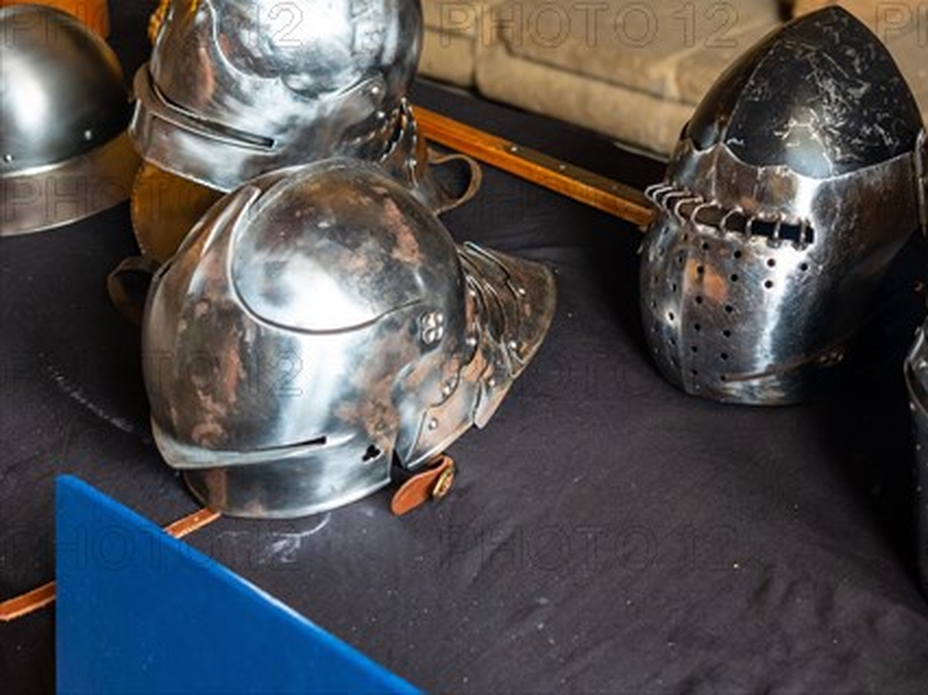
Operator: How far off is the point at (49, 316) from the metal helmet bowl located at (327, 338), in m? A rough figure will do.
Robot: It comes to 0.4 metres.
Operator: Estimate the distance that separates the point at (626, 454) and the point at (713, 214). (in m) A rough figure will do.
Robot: ~0.2 metres
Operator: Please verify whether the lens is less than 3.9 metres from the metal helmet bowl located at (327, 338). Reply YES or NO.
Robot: YES
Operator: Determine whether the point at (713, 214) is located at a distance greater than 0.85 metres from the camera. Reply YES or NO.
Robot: YES
